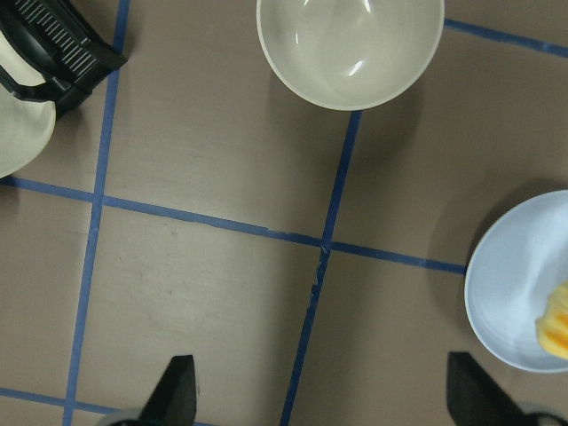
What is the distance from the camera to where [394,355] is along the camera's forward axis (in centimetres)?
46.2

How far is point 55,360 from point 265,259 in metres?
0.26

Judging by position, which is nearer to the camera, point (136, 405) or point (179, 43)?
point (179, 43)

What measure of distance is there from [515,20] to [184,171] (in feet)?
1.19

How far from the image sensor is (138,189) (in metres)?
0.42

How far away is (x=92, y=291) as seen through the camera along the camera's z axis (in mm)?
440

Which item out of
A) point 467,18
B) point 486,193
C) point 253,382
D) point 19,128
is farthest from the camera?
point 253,382

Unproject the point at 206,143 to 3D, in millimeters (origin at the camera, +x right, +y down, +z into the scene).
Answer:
(-81, -72, 416)

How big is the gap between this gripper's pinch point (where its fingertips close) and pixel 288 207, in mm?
278

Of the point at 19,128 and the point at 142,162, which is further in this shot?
the point at 142,162

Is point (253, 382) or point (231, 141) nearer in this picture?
point (231, 141)

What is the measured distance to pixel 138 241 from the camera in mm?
432

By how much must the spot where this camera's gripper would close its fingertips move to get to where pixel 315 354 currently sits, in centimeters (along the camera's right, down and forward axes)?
(2.0, 9.9, 29.9)

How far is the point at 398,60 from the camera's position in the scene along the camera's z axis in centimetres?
37.4

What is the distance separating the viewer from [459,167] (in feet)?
1.40

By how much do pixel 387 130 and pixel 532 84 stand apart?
153mm

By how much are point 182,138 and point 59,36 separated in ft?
0.48

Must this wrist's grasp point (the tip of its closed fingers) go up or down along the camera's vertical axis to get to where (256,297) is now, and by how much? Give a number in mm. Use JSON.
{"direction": "down", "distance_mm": 33}

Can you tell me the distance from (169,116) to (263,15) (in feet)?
0.45

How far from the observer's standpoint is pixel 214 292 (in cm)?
44.4

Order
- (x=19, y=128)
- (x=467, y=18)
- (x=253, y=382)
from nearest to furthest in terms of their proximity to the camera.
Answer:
(x=19, y=128) → (x=467, y=18) → (x=253, y=382)

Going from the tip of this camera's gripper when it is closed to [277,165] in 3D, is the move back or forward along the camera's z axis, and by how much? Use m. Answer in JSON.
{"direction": "forward", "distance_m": 0.262}

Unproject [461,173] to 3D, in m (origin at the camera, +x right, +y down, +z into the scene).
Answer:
(0.182, -0.043, 0.428)

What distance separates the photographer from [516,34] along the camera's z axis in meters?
0.41

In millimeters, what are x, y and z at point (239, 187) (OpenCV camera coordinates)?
(-49, -28, 425)

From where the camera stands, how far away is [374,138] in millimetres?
419

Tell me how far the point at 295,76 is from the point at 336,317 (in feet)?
0.84
